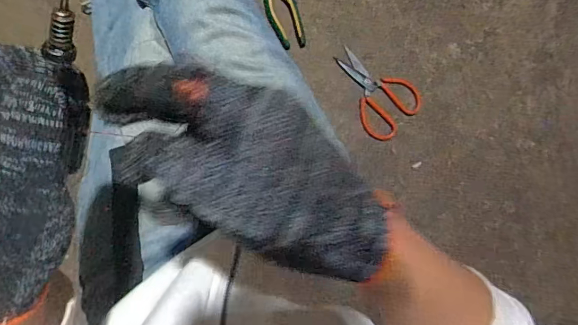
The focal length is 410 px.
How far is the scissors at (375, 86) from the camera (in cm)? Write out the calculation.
Opposite edges: (343, 46), (414, 115)
Physical size across the line of sight: about 19.1 cm
Size in the image = sqrt((414 - 343)^2 + (115 - 46)^2) = 99 px
Depth = focal length * physical size / size in the image = 410 * 19.1 / 99 = 79.1 cm
